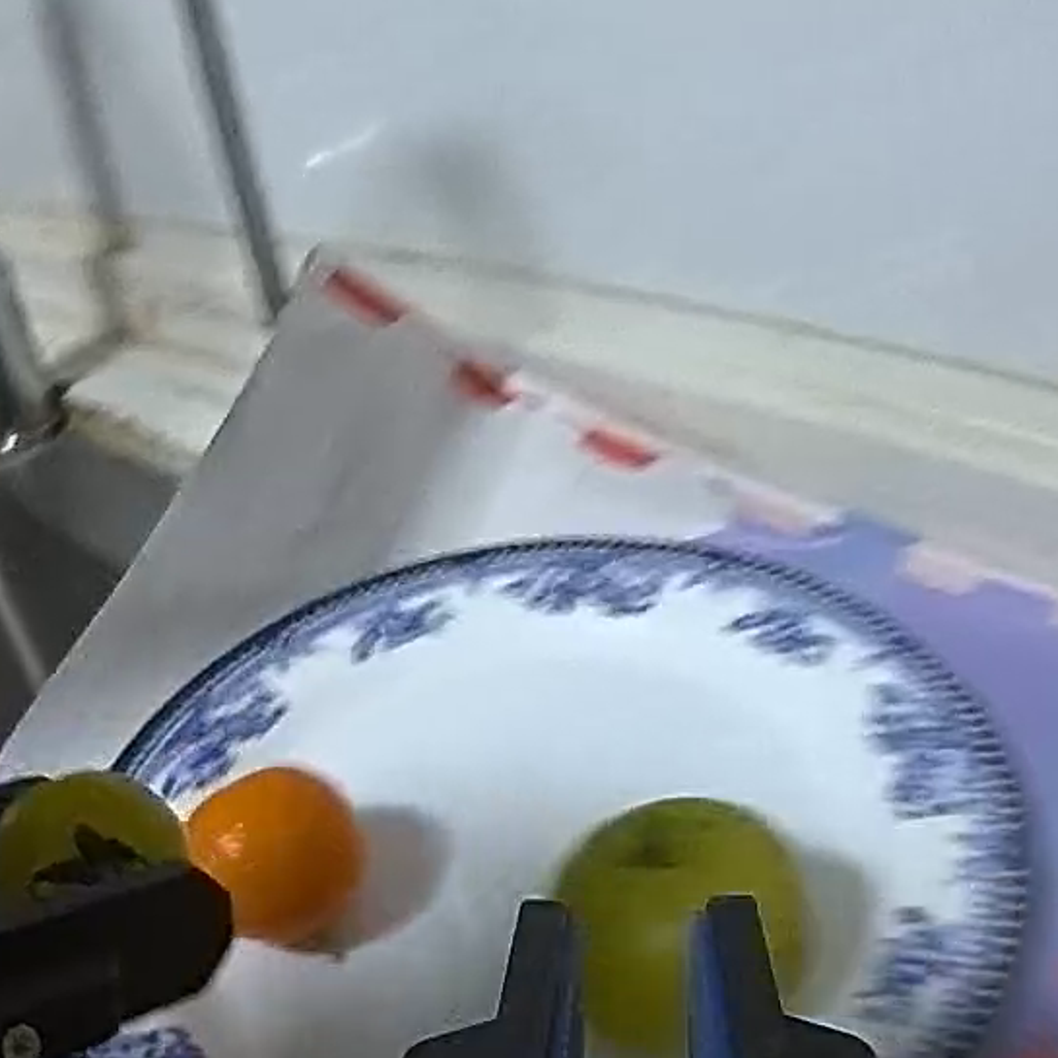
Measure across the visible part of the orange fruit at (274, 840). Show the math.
Real span ≈ 3.6 cm
Edge pixels: (234, 781), (331, 922)
Apparent span = √((331 − 234)² + (922 − 781)²) = 171 px
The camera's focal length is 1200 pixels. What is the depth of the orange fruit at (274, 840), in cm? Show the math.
Depth = focal length × real span / apparent span = 1200 × 3.6 / 171 = 25.3 cm
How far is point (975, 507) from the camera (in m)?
0.308
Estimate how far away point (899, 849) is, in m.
0.246
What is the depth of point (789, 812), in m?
0.264
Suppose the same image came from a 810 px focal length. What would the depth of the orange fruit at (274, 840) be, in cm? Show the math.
Depth = focal length × real span / apparent span = 810 × 3.6 / 171 = 17.1 cm
